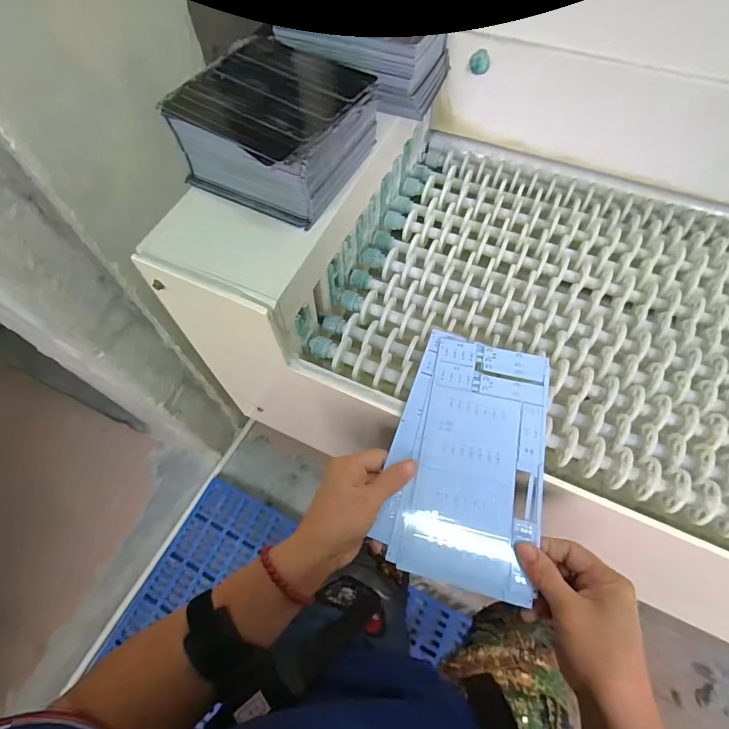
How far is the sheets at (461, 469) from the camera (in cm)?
37.4
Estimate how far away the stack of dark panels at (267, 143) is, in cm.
39.3
